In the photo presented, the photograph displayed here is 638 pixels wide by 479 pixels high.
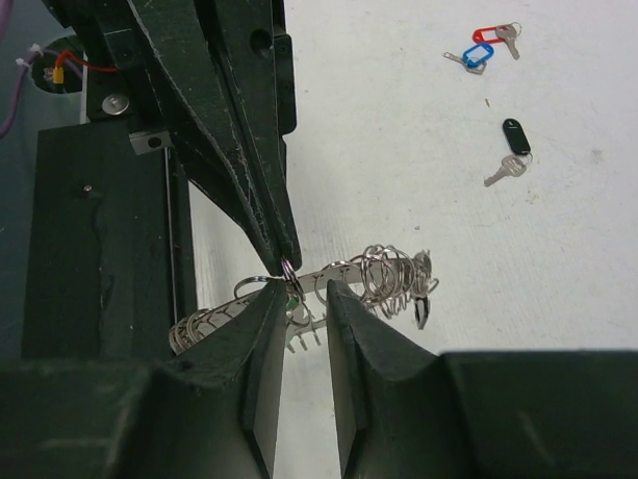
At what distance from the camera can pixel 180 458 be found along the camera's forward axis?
42 millimetres

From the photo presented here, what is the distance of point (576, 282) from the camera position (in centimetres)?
39.2

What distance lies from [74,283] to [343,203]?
270 mm

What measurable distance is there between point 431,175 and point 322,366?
0.738 feet

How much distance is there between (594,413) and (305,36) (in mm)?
545

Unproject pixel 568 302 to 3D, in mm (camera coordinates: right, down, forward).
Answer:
(234, 59, 384)

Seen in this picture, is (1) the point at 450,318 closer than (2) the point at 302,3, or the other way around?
(1) the point at 450,318

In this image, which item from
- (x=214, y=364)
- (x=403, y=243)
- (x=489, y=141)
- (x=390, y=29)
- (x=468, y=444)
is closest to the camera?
(x=468, y=444)

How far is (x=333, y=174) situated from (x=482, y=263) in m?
0.173

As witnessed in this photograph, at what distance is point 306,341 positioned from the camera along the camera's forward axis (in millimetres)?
366

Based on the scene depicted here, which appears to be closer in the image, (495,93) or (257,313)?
(257,313)

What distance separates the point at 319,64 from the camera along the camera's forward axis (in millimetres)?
489

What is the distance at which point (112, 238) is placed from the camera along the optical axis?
39.8 centimetres

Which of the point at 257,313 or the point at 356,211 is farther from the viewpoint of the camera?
the point at 356,211

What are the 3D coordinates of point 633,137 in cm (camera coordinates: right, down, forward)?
(35.1, -11.3, 45.6)

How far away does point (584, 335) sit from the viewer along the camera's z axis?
0.373 meters

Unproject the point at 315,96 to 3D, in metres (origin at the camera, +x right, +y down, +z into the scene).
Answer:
(-0.004, -0.165, 0.470)

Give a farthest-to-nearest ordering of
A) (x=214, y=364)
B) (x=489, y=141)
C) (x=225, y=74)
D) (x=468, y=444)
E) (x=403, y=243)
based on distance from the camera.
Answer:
(x=489, y=141), (x=403, y=243), (x=225, y=74), (x=214, y=364), (x=468, y=444)

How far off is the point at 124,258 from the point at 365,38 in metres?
0.382

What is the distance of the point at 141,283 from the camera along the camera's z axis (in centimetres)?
38.2

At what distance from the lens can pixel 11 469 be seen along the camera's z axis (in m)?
0.028

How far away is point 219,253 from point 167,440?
1.204ft

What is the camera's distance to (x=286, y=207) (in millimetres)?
149
